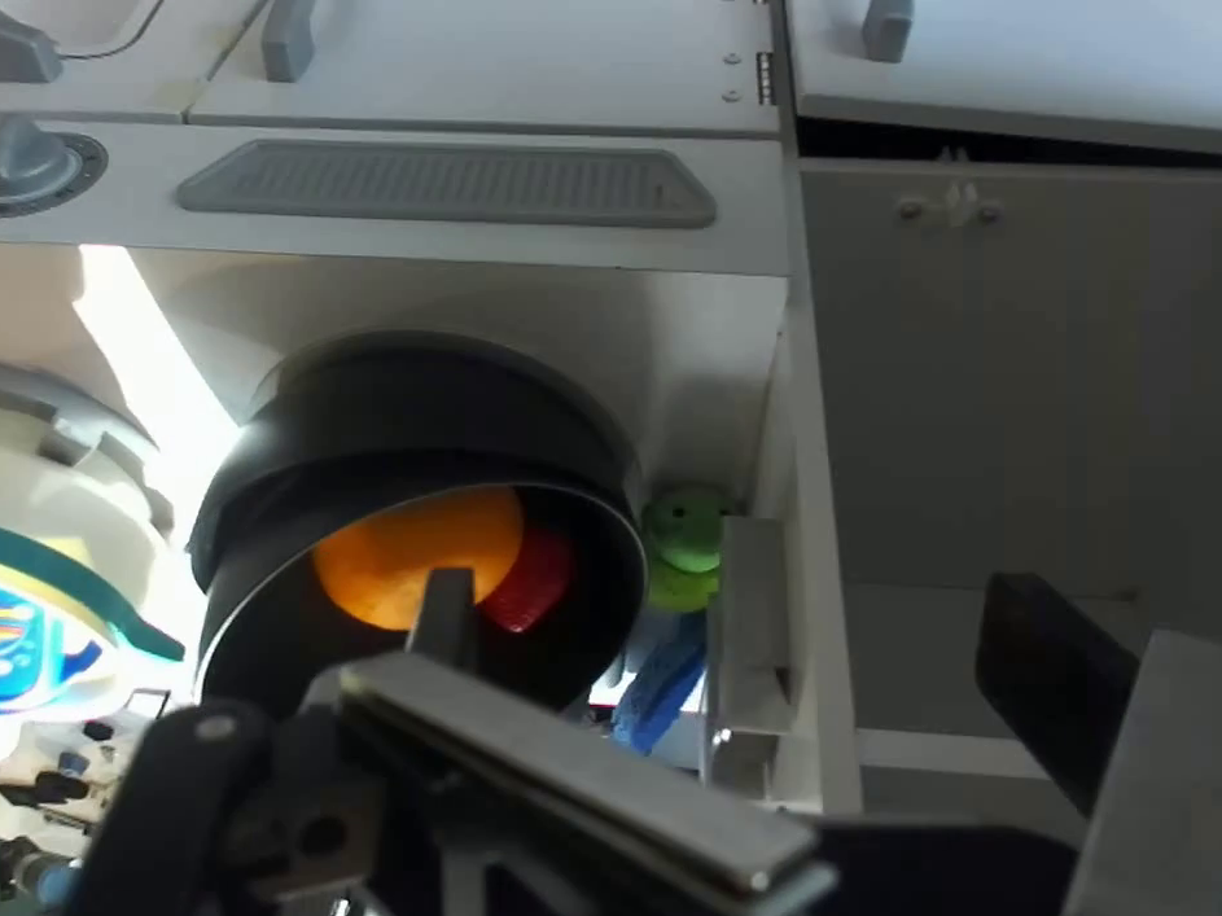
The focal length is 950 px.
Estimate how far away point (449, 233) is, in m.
0.327
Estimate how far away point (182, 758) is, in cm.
10.5
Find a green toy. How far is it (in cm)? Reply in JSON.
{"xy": [683, 516], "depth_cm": 37.3}
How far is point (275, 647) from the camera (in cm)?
38.5
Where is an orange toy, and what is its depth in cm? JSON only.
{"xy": [459, 529], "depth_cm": 33.3}
